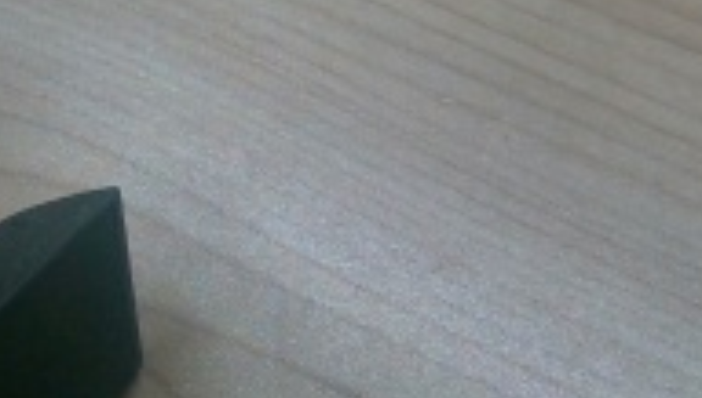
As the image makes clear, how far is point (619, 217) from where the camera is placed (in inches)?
4.38

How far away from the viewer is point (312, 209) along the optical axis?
117mm

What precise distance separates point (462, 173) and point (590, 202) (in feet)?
0.063

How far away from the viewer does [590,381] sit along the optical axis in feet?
0.336

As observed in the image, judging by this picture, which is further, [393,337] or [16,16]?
[16,16]

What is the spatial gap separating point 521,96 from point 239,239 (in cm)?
4.8

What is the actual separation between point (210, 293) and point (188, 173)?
20 millimetres

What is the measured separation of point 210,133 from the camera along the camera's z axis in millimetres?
125

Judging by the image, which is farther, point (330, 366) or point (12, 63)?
point (12, 63)

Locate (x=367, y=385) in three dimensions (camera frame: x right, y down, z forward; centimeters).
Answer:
(0.2, 2.4, 10.6)

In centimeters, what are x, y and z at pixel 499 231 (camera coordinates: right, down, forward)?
(2.1, 0.5, 11.3)

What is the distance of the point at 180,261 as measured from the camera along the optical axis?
0.116m

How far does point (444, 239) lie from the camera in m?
0.113

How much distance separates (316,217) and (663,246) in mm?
50

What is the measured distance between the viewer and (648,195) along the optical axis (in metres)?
0.112

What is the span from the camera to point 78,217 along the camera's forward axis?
8.2cm

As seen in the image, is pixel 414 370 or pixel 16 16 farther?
pixel 16 16

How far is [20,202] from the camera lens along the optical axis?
124mm

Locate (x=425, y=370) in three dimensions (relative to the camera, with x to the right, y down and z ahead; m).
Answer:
(0.010, 0.023, 0.106)
